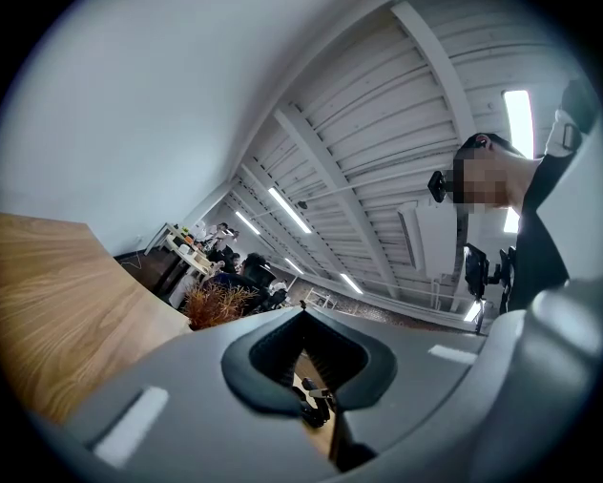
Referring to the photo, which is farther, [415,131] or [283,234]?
[283,234]

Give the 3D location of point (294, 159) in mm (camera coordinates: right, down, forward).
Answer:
(-128, -1457, 2350)

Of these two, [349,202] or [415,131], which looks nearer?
[415,131]

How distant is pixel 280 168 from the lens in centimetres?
273.9

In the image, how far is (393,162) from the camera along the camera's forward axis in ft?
4.773

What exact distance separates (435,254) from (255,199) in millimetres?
4690

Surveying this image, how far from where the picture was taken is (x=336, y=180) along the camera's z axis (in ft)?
6.359

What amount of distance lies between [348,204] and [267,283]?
1631 millimetres

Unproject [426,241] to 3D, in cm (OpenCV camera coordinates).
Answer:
(171.1, 1.3, 161.3)

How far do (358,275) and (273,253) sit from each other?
324.8cm

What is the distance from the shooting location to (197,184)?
2096 millimetres

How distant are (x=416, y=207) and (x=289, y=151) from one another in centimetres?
212.1

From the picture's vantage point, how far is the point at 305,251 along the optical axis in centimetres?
540.4

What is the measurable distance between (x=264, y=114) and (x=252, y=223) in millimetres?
3797

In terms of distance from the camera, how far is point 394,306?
3603 millimetres

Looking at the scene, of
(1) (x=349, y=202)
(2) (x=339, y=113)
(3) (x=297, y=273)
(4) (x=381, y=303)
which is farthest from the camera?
(3) (x=297, y=273)

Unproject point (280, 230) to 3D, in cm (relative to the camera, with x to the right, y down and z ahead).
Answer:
(-70.6, -37.8, 488.9)

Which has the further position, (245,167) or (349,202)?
(245,167)

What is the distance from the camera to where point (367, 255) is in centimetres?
339.6

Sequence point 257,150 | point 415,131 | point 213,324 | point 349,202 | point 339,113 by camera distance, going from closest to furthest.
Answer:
point 213,324 < point 415,131 < point 339,113 < point 349,202 < point 257,150

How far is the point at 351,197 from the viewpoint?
214.4 cm

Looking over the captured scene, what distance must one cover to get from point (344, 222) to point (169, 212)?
10.947ft

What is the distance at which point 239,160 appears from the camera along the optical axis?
8.444 ft
